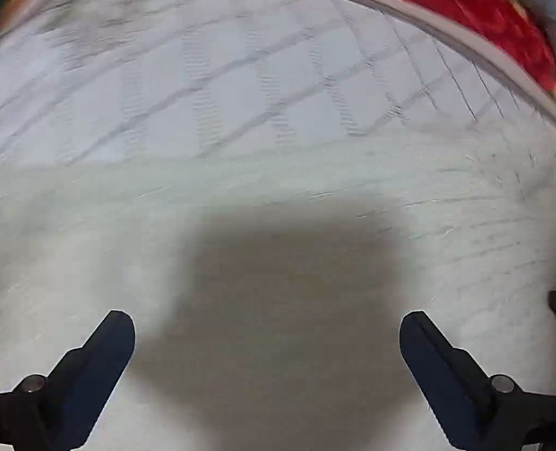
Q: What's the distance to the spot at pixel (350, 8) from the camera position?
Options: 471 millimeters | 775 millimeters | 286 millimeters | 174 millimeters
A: 286 millimeters
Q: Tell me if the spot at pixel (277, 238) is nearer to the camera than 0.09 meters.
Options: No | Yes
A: No
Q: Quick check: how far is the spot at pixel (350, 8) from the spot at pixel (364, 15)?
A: 16 millimeters
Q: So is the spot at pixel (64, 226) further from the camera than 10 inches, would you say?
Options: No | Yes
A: No
